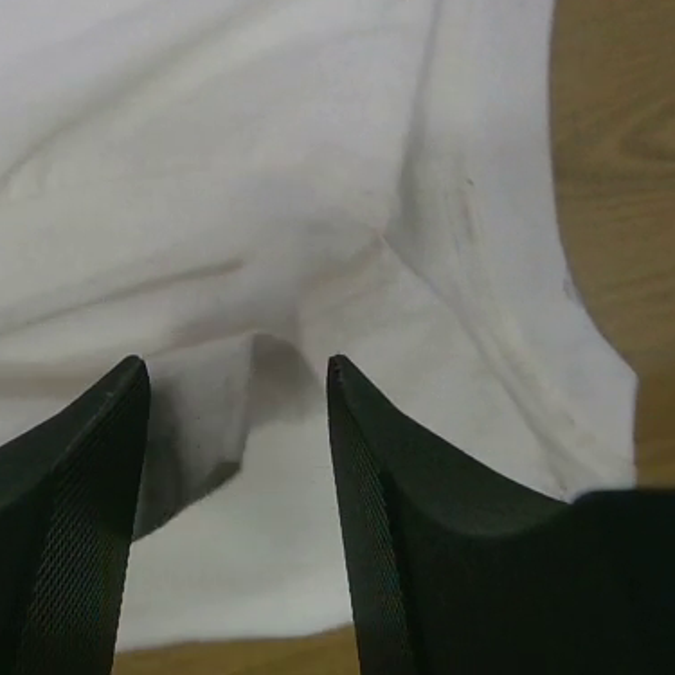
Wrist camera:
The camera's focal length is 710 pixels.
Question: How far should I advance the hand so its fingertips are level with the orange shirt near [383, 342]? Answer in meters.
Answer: I can't spot any orange shirt.

Question: Where in the image do you see the shirt, and how far from the camera (in meters)?
Answer: [134, 80], 0.18 meters

